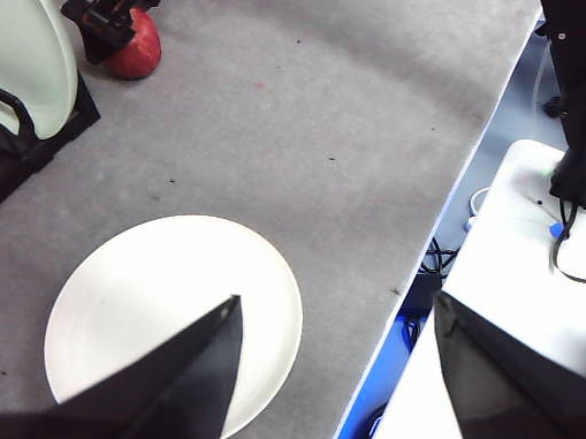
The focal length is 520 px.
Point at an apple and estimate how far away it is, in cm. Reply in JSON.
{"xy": [135, 60], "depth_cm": 56.5}
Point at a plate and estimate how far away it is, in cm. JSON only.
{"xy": [167, 270], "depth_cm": 47.0}
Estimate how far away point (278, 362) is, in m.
0.429
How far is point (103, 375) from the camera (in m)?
0.417
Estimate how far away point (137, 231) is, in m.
0.473
